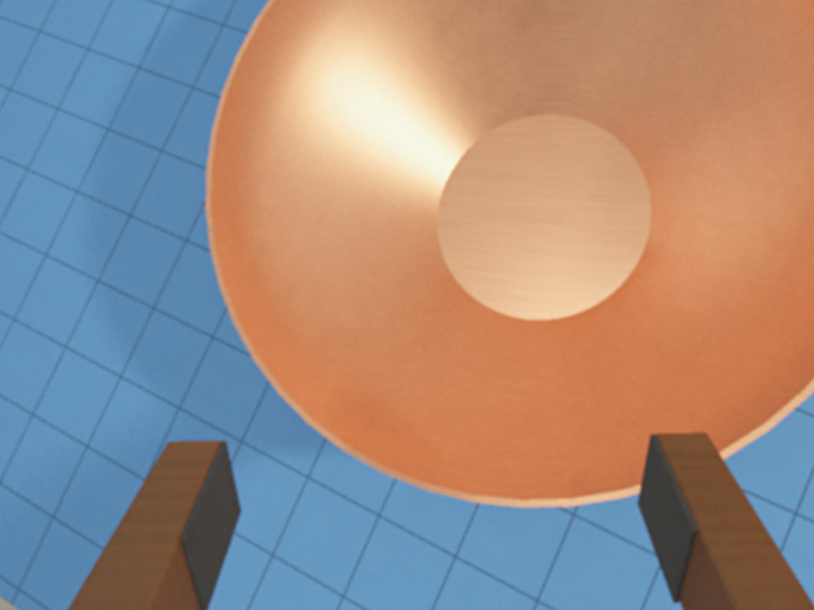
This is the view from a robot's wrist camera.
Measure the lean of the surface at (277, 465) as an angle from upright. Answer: About 90 deg
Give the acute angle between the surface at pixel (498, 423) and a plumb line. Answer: About 43 deg
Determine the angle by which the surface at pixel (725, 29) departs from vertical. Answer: About 43 deg
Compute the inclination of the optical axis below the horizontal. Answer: About 70 deg
